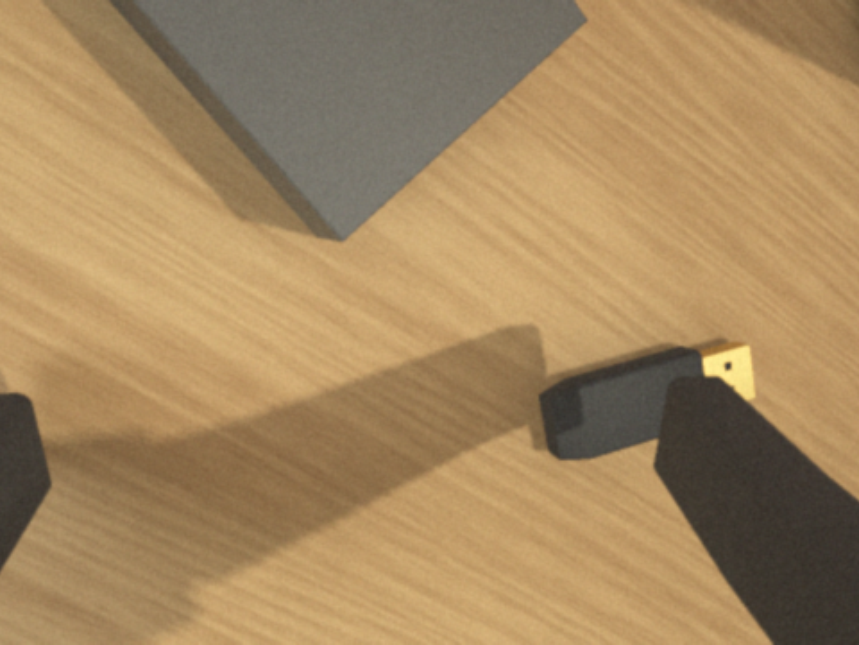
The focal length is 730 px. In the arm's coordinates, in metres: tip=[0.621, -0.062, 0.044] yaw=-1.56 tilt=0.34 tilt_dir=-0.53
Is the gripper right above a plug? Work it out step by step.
Plug: at (630, 398)
Spot straight below the gripper: (335, 403)
Error right in the image ≈ 0.059 m
Error up in the image ≈ -0.002 m
Image right, in the arm's axes = (cos(yaw), sin(yaw)) = (cos(-1.56), sin(-1.56)) = (0.011, -1.000)
Image up, in the arm's axes = (-sin(yaw), cos(yaw)) = (1.000, 0.011)
Move = error right × image right + error up × image up = 0.059 × (0.011, -1.000) + (-0.002) × (1.000, 0.011) = (-0.001, -0.059) m
Goal = tip + move = (0.621, -0.062) + (-0.001, -0.059) = (0.620, -0.121) m
Distance to move = √((-0.001)² + (-0.059)²) = 0.059 m
Lined up (within 0.02 m)? 0.059 ≥ 0.02, so no
